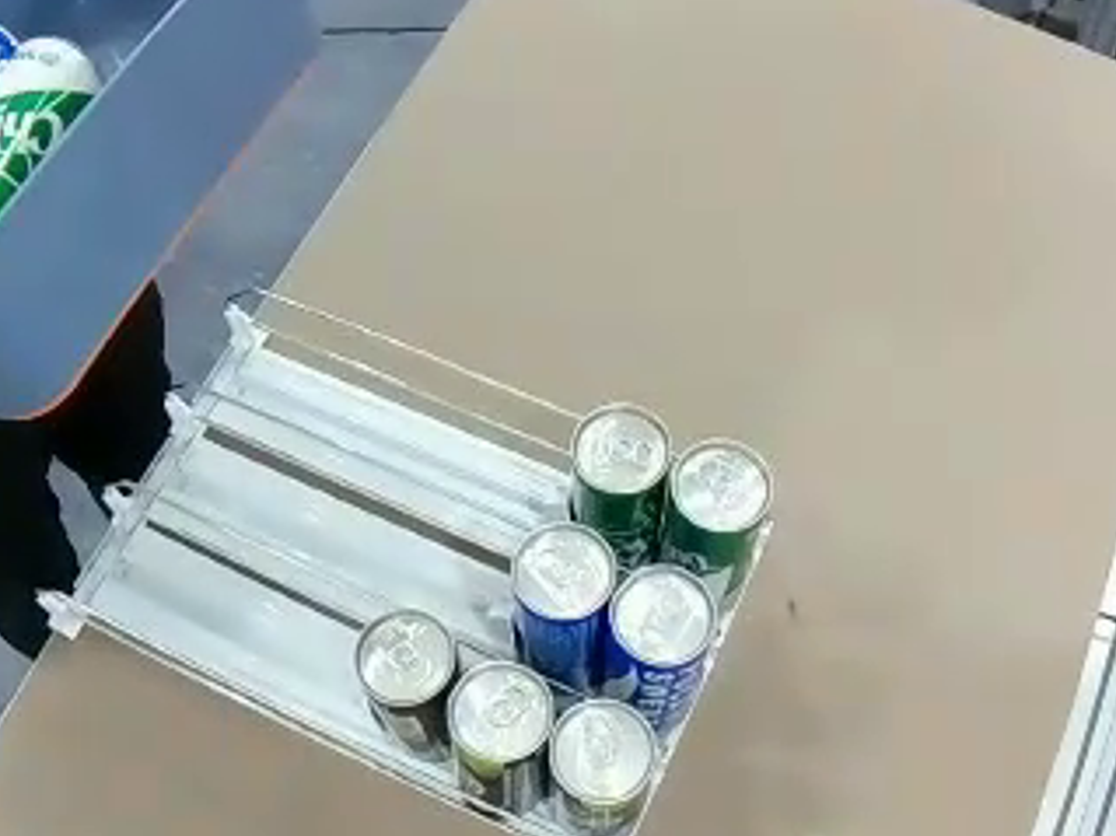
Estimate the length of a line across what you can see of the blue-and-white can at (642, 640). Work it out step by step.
Physical span: about 5.0 cm
Endpoints: (606, 630), (706, 660)
Span in pixels = sqrt((706 - 606)^2 + (660 - 630)^2) = 104 px
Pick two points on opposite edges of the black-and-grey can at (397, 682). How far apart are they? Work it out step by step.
Physical span: about 4.5 cm
Endpoints: (362, 682), (453, 682)
Span in pixels = 453 - 362 = 91 px
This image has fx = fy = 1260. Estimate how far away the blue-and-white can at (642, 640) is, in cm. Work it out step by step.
Distance from the camera = focal length * physical span / span in pixels = 1260 * 5.0 / 104 = 60.6 cm
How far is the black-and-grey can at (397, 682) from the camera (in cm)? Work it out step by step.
Distance from the camera = focal length * physical span / span in pixels = 1260 * 4.5 / 91 = 62.3 cm
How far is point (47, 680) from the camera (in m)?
0.758
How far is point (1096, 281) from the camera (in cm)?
82.2
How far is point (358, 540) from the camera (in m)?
0.776
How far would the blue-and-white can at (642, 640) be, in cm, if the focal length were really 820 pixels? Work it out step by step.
Distance from the camera = focal length * physical span / span in pixels = 820 * 5.0 / 104 = 39.4 cm
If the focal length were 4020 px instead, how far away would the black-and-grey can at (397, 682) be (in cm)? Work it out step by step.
Distance from the camera = focal length * physical span / span in pixels = 4020 * 4.5 / 91 = 198.8 cm
